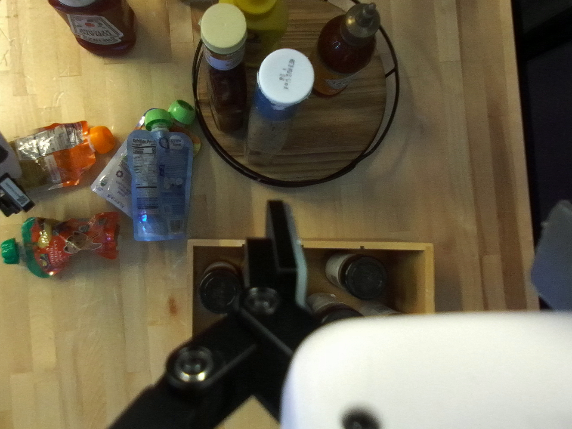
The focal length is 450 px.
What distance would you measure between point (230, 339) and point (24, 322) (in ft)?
1.698

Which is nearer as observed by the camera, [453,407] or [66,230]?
[453,407]

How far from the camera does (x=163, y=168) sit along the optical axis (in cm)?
51.4

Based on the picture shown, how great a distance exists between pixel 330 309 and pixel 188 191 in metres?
0.217

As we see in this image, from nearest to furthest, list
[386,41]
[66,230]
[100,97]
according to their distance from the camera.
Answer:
[66,230]
[100,97]
[386,41]

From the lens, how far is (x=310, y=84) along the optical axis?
0.339 meters

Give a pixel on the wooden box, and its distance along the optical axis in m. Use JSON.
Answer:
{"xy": [419, 246], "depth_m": 0.476}

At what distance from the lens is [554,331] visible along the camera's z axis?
0.092 m

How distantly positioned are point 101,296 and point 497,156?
0.527 meters

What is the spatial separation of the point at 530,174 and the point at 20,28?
2.629ft

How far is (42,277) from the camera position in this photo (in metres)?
0.511

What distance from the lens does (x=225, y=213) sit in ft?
1.823

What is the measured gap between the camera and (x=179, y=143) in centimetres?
52.7

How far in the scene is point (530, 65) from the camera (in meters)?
0.828

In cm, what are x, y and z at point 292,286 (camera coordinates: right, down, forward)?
(0.1, 1.9, 12.2)

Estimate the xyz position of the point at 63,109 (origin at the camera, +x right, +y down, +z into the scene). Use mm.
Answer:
(-273, -130, 527)

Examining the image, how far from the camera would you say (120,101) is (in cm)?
53.7

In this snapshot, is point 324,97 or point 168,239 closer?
point 168,239
